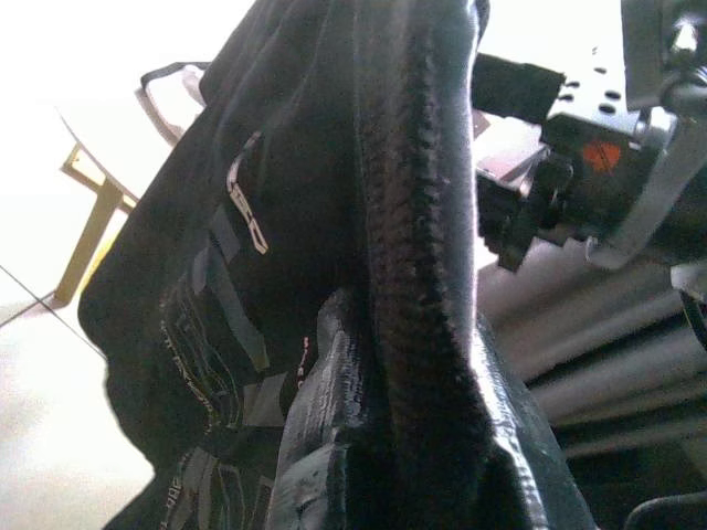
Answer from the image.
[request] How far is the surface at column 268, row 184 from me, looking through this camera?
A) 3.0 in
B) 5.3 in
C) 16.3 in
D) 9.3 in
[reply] B
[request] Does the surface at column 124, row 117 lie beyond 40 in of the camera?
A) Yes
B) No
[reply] B
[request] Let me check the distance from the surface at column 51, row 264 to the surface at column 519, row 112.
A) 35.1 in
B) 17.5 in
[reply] A
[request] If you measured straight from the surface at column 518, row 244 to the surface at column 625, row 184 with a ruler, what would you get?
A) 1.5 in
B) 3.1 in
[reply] A
